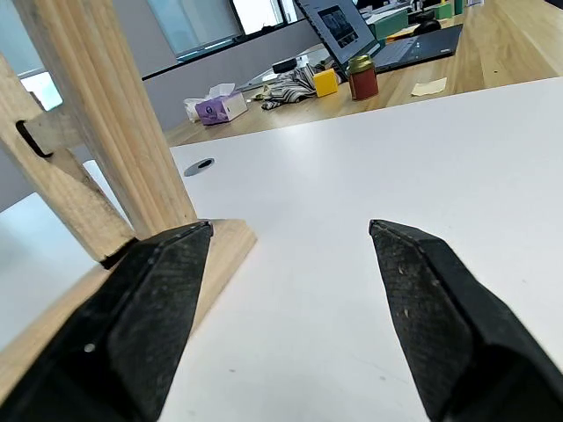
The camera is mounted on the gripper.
(1) Measure point (74, 90) to point (432, 293), straight line. Answer in mm. No need to be exact.
Solution: 186 millimeters
(2) I need to know which is nearer the camera, point (300, 314) or point (432, 293).
Solution: Point (432, 293)
(3) Quick check: how far is point (275, 335) from point (409, 244)? Answer in mm. No need to be exact.
Solution: 118 millimeters
(4) Estimate how far from the lens point (409, 244) is. Answer in mm. No need to be exact.
Solution: 72 millimeters
(5) What's the camera's distance to point (74, 90)? Answer in mm. No need to be exact.
Solution: 140 millimeters
(6) Estimate depth: point (157, 139). Answer in mm. No need to be exact.
Solution: 176 millimeters
(7) What's the range from the camera to point (313, 317)? Answer in mm. No need to be exact.
Solution: 164 millimeters
(8) Point (275, 335) is how far from the camera? Answer in mm. No need to be exact.
Solution: 163 millimeters
